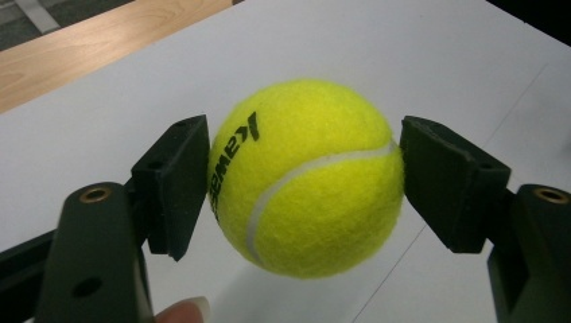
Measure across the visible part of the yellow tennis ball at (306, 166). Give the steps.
True span ≈ 5.5 cm
Endpoints: (306, 78), (306, 277)
Span in pixels = 277 − 78 = 199 px
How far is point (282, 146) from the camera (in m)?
0.07
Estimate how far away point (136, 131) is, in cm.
24.2
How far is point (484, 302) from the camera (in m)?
0.21
